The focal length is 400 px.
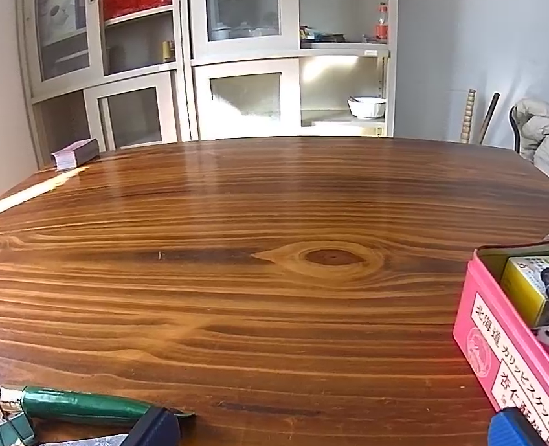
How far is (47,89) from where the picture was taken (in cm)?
161.4

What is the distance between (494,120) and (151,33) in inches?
69.97

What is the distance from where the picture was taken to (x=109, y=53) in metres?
1.768

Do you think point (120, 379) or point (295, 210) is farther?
point (295, 210)

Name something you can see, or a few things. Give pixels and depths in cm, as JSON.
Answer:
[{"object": "pink tin", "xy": [519, 368], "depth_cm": 14.4}]

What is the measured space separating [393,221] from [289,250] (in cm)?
11.5

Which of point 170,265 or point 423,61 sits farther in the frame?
point 423,61

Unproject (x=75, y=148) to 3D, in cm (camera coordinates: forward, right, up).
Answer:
(72.1, -39.9, 16.3)

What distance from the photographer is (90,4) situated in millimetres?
1437

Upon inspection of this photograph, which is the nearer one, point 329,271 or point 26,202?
point 329,271

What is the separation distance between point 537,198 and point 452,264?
0.804 feet

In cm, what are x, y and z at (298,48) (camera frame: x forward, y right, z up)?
(147.7, 7.4, 69.6)

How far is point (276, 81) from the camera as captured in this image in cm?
157.2

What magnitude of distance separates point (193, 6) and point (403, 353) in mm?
1607

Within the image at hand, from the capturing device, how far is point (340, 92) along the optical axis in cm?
183.4

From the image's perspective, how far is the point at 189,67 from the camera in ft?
5.051

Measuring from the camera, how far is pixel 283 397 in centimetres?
19.4

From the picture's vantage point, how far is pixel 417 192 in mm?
447
